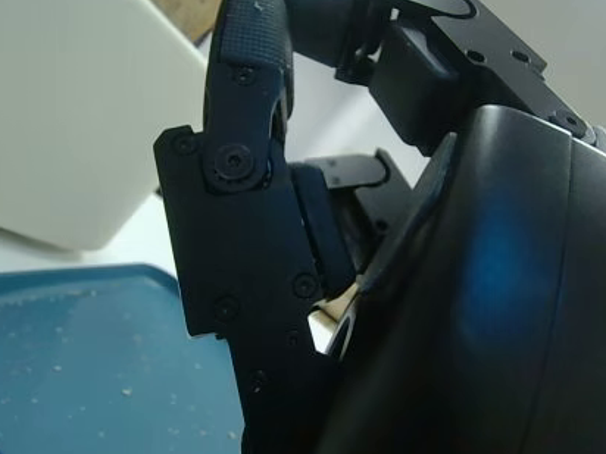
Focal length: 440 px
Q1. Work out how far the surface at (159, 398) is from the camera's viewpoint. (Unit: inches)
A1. It's 10 inches away.

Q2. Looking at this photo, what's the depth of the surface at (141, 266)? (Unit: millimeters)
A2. Its depth is about 341 millimeters.

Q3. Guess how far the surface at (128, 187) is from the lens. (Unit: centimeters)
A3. That's 30 centimeters.

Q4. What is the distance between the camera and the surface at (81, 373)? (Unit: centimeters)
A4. Somewhere near 22 centimeters.

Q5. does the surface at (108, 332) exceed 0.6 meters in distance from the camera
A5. no

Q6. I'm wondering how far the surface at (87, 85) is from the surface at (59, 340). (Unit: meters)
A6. Best guess: 0.13 meters.

